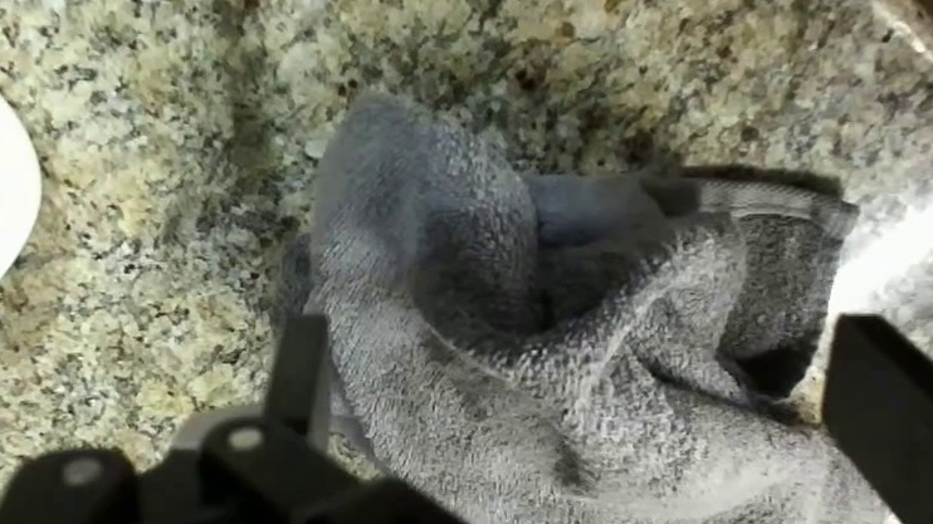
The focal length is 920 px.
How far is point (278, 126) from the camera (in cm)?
39.1
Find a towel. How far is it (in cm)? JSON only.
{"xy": [468, 397], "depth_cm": 37.9}
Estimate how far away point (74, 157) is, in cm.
41.0
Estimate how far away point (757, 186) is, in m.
0.373
